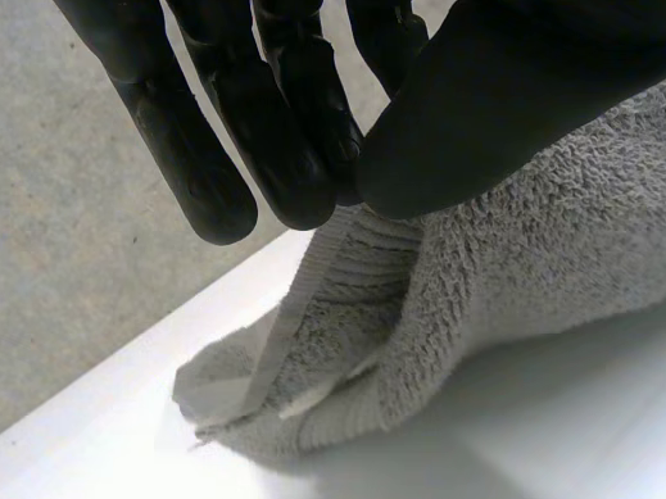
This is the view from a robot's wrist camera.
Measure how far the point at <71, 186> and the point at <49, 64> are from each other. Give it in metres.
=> It's about 0.135 m.
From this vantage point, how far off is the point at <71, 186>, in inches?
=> About 23.1 in.
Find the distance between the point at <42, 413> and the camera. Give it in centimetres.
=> About 57.9 cm.
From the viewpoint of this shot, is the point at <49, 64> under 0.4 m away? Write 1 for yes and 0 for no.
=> 0
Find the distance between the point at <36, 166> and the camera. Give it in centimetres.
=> I'd say 57.2 cm.
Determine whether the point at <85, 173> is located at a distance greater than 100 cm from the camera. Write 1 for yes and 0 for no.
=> 0
